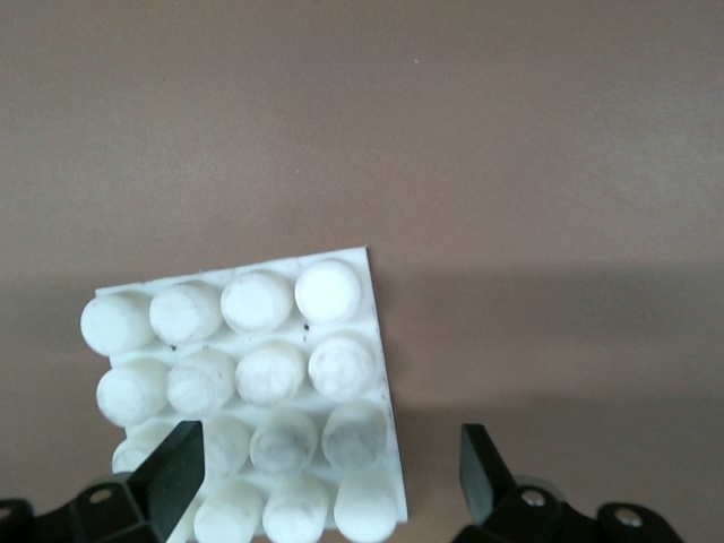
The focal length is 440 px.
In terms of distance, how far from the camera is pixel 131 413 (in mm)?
188

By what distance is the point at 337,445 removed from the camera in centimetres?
18.2

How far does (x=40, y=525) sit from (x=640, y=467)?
22.0 centimetres

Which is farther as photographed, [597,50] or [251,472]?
[251,472]

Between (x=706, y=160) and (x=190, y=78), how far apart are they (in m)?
0.221

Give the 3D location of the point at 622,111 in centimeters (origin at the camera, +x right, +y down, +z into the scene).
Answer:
(10.6, -6.7, 17.9)

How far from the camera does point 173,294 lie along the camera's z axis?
18.3cm

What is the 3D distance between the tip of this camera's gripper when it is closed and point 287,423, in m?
0.035

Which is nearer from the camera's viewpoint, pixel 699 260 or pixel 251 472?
pixel 699 260

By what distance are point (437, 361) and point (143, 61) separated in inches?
7.38

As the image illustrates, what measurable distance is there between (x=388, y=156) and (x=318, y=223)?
42 mm

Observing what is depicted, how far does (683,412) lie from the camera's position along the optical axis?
188 mm

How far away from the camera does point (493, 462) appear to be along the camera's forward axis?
0.121 metres

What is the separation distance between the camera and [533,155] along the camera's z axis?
183 mm

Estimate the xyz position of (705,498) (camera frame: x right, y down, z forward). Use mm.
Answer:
(150, 99, 191)

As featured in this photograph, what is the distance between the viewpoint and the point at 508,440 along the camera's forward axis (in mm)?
197

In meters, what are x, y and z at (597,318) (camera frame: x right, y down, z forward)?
(0.100, 0.019, 0.188)

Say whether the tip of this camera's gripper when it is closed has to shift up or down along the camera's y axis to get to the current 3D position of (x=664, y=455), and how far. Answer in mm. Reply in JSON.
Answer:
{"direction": "down", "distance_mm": 20}

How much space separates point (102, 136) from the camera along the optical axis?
198 millimetres

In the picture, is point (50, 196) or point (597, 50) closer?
point (597, 50)

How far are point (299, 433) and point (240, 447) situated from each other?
3.2 cm

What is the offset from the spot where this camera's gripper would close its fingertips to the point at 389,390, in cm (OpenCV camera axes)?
(2.2, -0.6, 3.5)

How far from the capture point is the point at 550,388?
0.192 meters

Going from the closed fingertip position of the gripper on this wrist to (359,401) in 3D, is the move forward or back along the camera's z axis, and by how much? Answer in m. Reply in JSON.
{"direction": "forward", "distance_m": 0.031}

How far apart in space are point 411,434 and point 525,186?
4.81 inches
